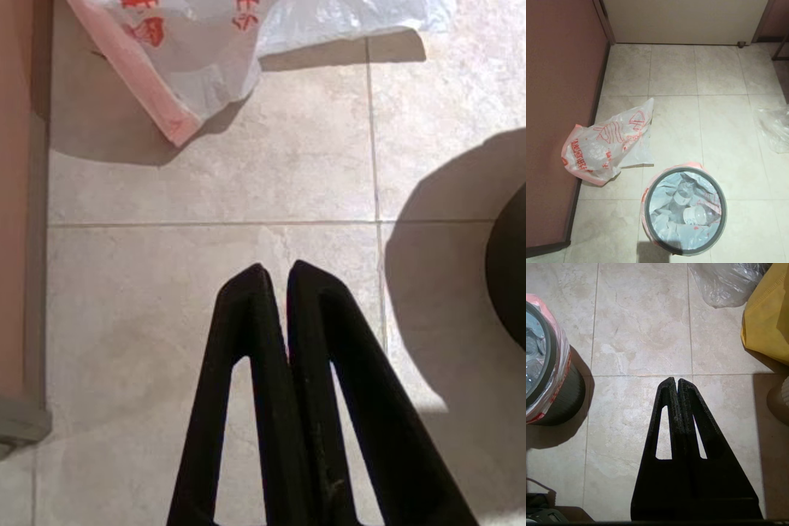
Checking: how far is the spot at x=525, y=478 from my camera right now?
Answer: 69.3 centimetres
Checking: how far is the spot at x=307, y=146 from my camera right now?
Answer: 78.1 centimetres
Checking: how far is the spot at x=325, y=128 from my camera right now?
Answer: 78.8 centimetres
